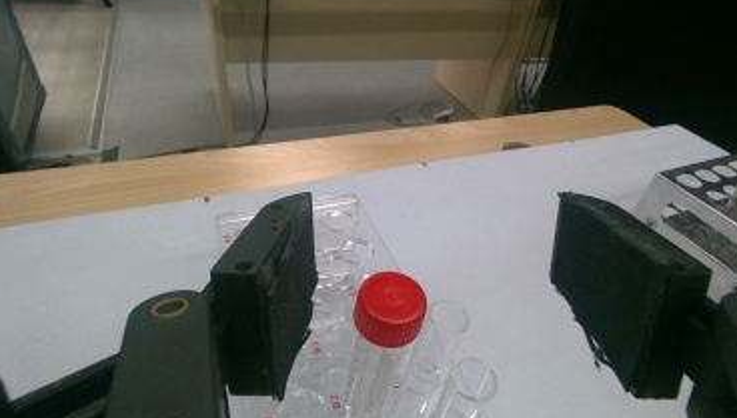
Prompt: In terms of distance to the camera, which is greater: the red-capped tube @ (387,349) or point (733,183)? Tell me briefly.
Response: Looks like point (733,183).

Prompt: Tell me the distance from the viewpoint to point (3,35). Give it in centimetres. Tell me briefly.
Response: About 136.4 cm.

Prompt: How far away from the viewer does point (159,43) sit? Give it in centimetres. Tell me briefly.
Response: Its depth is about 239.5 cm.

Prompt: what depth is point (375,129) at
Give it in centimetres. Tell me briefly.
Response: The camera is 188.2 cm from point (375,129).

